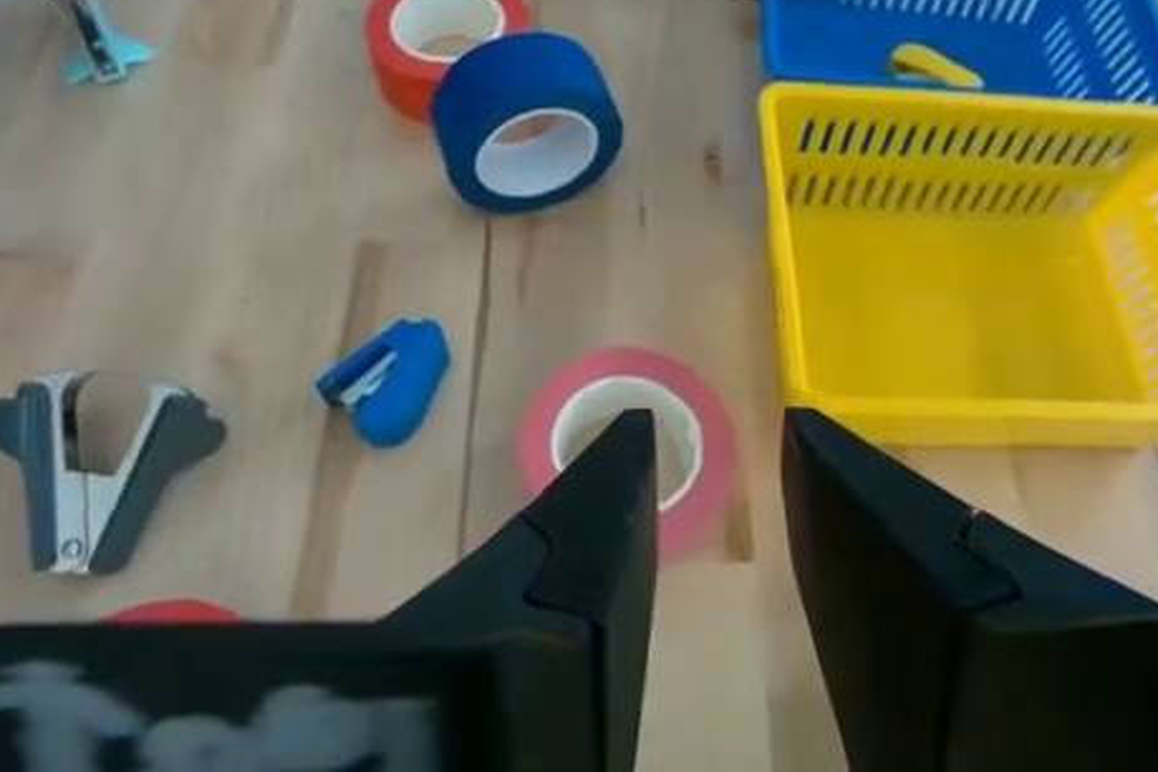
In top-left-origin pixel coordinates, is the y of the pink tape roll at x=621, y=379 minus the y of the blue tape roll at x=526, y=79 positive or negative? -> positive
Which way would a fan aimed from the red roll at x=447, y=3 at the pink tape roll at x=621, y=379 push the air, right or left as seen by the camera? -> right
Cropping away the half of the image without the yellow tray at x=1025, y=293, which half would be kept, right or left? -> right
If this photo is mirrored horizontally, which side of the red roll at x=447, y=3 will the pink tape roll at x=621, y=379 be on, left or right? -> left
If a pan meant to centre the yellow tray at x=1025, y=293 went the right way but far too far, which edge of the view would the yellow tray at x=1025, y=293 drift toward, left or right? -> left
